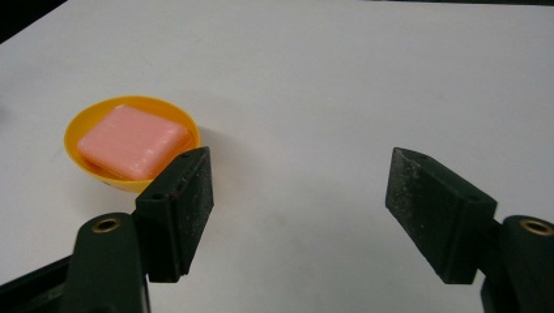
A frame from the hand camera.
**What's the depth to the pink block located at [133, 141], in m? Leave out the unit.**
0.204

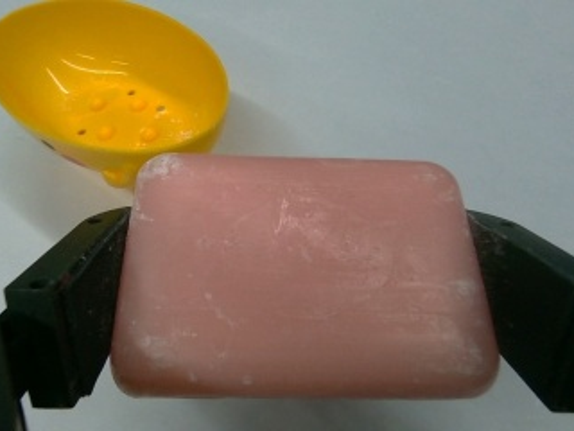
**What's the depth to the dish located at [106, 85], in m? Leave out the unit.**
0.188

